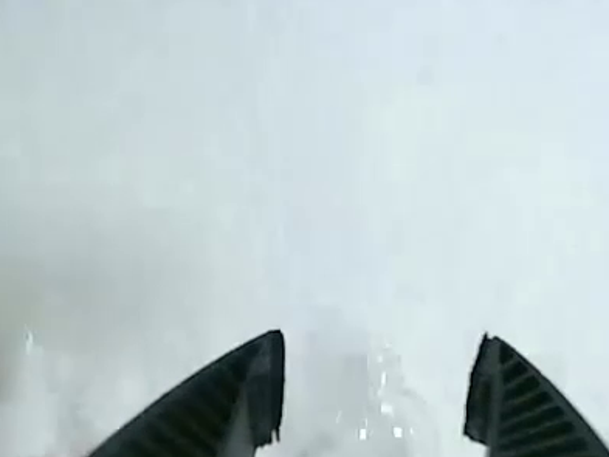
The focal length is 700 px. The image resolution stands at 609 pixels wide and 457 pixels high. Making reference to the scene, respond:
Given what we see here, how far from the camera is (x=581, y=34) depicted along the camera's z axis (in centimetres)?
31.0

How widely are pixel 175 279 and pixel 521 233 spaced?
13.7 centimetres

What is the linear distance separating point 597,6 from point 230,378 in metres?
0.271

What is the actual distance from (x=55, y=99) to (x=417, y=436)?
0.635 feet

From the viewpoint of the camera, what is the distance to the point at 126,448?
0.102 metres

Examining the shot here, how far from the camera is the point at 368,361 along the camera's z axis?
25.7 centimetres

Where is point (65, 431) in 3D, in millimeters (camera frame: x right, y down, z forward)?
(-84, 71, 244)

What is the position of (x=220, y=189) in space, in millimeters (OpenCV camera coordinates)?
(-33, -15, 278)

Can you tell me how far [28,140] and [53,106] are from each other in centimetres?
1.7

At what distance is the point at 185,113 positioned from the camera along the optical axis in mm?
289

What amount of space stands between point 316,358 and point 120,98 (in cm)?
13.2

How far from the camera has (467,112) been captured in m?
0.294

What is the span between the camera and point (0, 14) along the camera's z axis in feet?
0.991

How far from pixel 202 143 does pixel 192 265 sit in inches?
2.02

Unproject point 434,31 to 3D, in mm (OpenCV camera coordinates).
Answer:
(56, -84, 306)

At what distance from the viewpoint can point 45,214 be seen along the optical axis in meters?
0.272

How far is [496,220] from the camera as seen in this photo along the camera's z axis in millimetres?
278

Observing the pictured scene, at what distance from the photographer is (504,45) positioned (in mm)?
306
